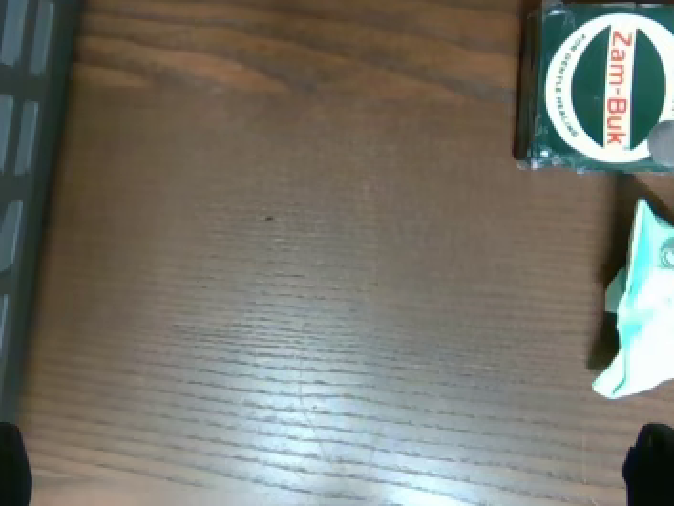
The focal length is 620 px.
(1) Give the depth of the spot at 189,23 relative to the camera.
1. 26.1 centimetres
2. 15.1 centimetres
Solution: 1. 26.1 centimetres
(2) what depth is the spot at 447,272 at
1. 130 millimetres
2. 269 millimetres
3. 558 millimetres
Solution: 2. 269 millimetres
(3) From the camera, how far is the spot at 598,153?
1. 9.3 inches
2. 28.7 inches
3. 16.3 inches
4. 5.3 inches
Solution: 1. 9.3 inches
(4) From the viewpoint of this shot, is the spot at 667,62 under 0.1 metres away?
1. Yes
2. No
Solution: 2. No
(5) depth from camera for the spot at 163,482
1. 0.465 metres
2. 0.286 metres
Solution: 2. 0.286 metres
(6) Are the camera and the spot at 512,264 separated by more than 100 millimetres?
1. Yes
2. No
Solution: 1. Yes
